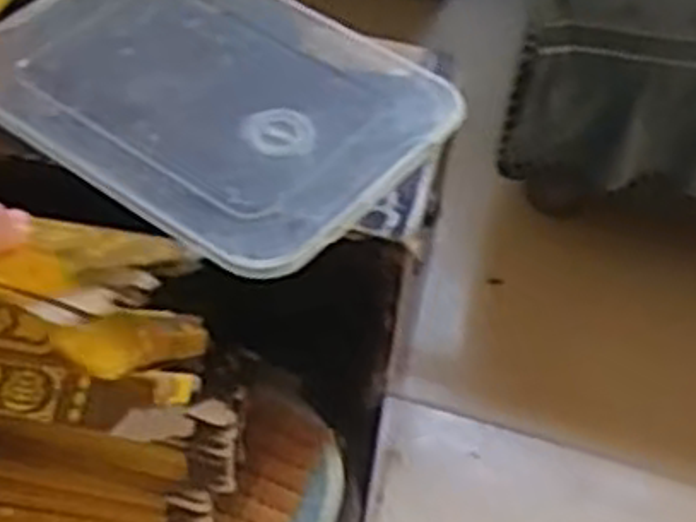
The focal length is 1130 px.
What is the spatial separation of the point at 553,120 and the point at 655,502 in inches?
15.75

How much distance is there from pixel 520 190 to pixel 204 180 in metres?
0.68

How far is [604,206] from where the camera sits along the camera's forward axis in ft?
4.12

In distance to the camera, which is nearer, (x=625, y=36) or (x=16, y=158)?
(x=16, y=158)

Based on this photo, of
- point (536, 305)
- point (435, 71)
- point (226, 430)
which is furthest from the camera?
point (536, 305)

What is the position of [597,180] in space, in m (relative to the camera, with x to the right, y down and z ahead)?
(0.267, -0.086, 1.221)

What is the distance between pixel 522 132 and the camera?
1.23 metres

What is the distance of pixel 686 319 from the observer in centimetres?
127.2

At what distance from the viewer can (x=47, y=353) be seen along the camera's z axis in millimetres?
718

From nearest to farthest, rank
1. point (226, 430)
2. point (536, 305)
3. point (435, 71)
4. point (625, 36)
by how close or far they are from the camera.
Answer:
point (226, 430) < point (435, 71) < point (625, 36) < point (536, 305)

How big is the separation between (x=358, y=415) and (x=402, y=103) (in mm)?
220

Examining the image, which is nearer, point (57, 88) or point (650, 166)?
point (57, 88)

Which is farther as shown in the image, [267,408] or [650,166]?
[650,166]

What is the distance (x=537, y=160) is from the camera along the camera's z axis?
1245mm

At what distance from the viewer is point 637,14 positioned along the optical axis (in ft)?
3.47

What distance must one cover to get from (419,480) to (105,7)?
602 mm

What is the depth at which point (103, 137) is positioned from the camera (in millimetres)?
739

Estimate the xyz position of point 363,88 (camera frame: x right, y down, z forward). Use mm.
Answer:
(11, -120, 782)

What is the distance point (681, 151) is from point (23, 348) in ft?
2.30

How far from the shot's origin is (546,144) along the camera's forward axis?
1.22 m

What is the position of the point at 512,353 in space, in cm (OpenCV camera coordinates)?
(19.5, 11.0, 136.1)

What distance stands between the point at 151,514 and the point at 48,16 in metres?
0.36

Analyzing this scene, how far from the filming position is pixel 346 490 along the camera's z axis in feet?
2.66
